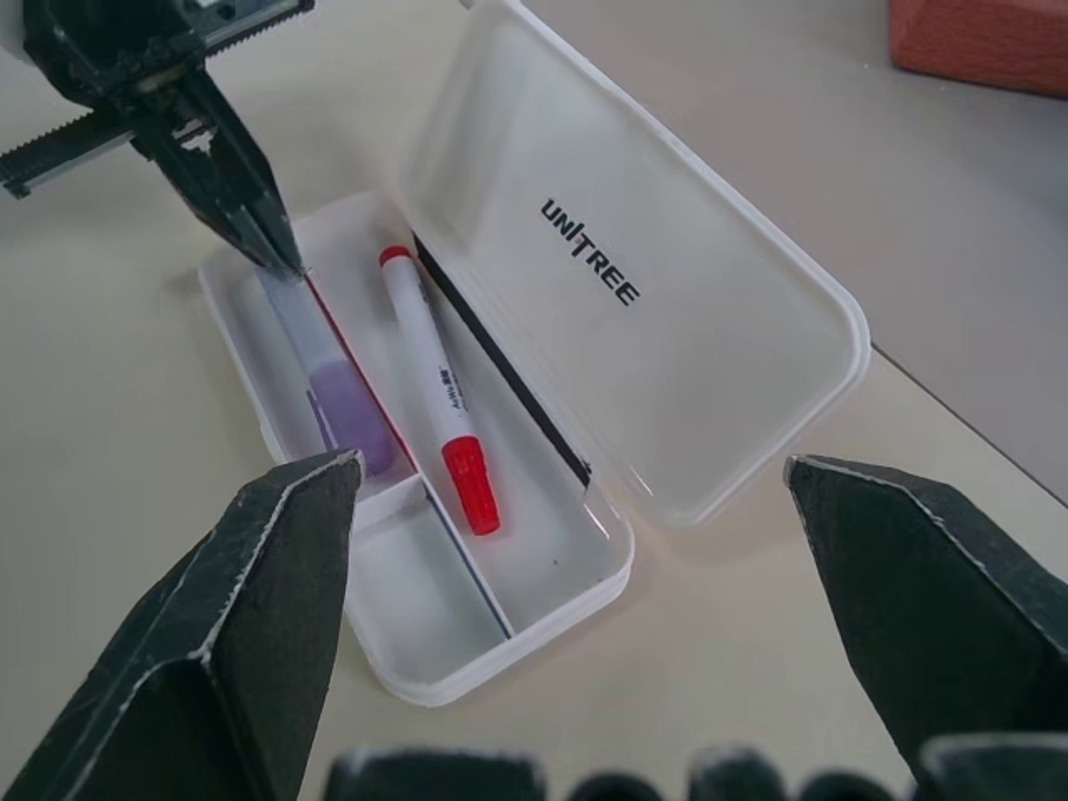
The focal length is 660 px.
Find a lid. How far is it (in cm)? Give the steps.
Location: (641, 284)
Endpoints: (512, 368), (698, 160)
Size in pixels = sqrt((698 - 512)**2 + (368 - 160)**2) = 279 px
Physical size ~ 9.4 cm
Depth = focal length * physical size / size in pixels = 660 * 9.4 / 279 = 22.2 cm
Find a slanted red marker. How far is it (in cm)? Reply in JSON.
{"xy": [433, 382], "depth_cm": 23.4}
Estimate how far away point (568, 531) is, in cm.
21.5
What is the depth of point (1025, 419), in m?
0.251
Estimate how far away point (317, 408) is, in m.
0.225
